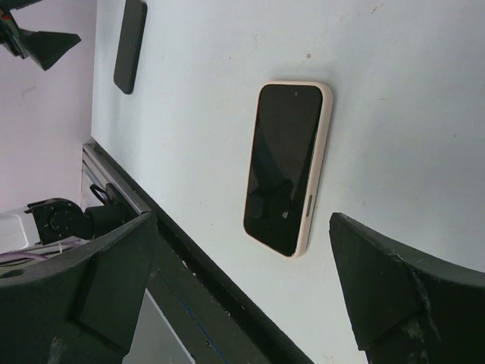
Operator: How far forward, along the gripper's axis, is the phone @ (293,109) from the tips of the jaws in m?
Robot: 0.12 m.
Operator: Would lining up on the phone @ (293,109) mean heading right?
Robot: Yes.
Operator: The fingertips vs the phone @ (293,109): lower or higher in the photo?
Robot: Lower.
